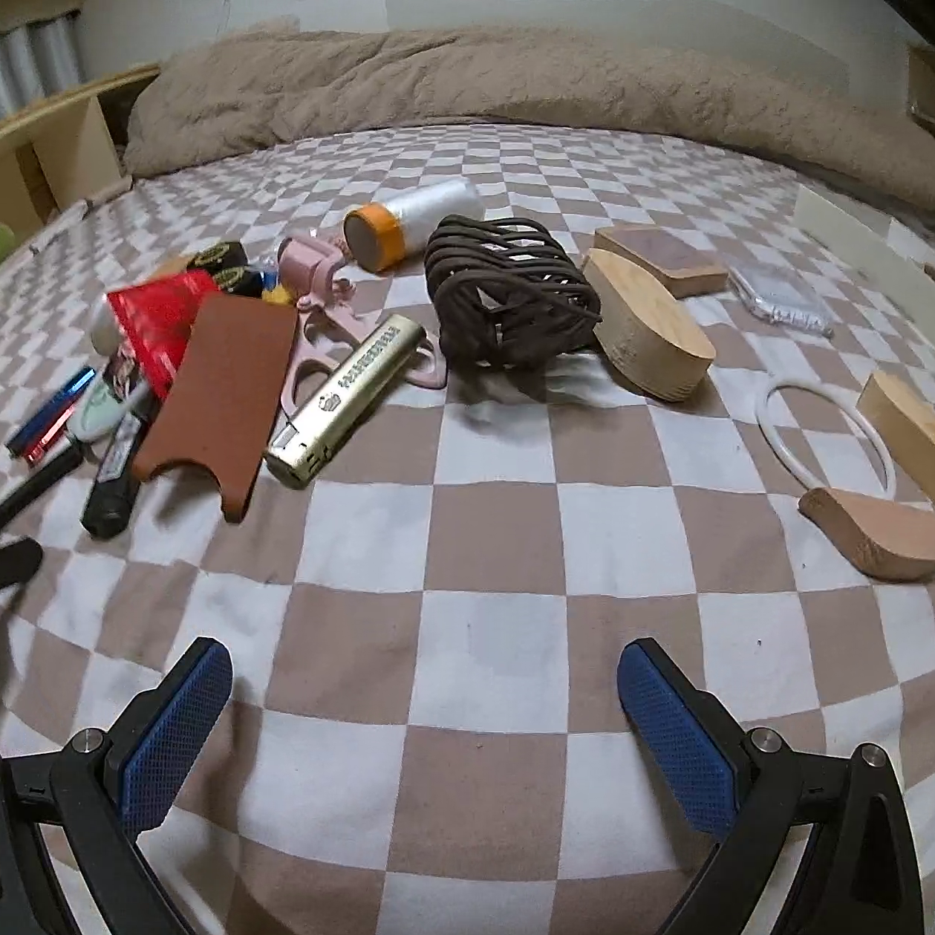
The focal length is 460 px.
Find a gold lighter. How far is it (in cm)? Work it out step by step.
Position in the image: (349, 398)
Edge pixels: (326, 382), (366, 417)
Span in the image = sqrt((366 - 326)**2 + (417 - 382)**2) = 53 px
True span ~ 2.0 cm
Distance from the camera = focal length * true span / span in the image = 460 * 2.0 / 53 = 17.4 cm
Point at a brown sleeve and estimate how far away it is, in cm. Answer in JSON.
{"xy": [223, 402], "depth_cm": 16.0}
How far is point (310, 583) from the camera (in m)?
0.131
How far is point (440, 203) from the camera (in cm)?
23.3
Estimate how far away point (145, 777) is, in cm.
6.1
